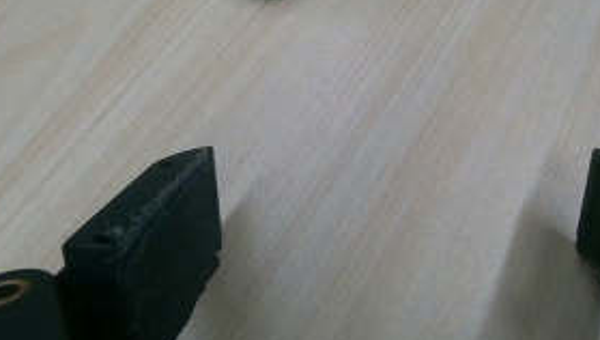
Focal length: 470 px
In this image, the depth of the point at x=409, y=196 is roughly 105 millimetres.
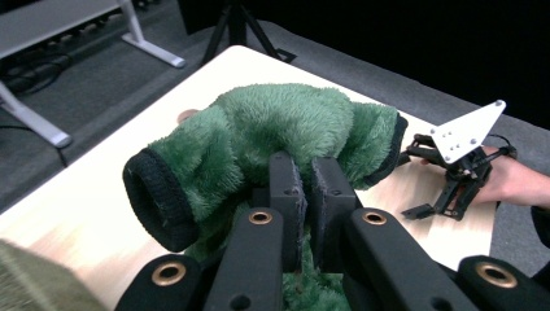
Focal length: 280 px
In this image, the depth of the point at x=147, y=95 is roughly 1533 millimetres.
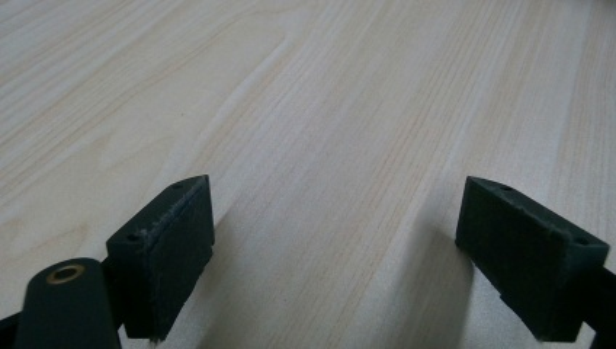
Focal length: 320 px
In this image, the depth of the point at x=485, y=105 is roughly 129 millimetres.
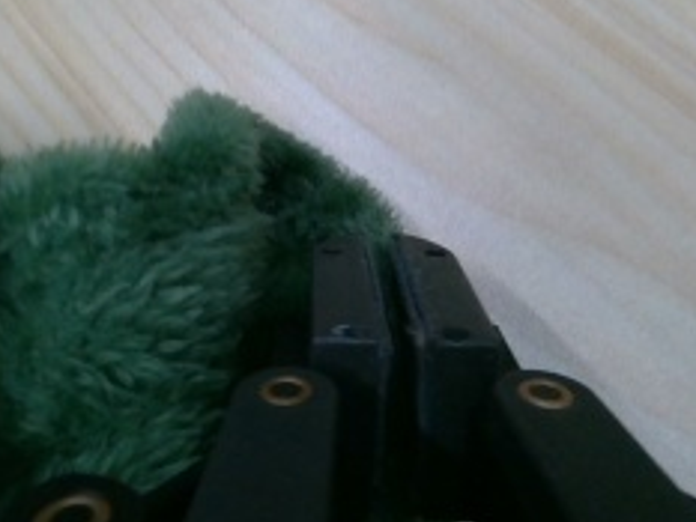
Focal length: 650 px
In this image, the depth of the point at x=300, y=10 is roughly 143 millimetres.
